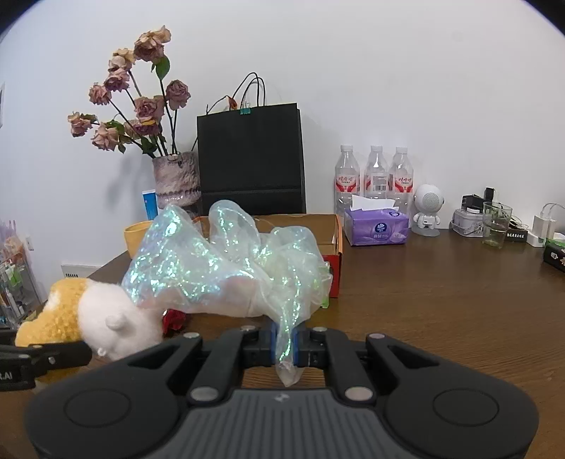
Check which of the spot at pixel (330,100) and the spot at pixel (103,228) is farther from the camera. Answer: spot at pixel (103,228)
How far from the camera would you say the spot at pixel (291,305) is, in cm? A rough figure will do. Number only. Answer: 12
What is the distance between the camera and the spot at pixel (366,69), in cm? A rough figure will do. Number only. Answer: 55
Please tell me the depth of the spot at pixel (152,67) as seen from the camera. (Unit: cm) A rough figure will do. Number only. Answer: 41
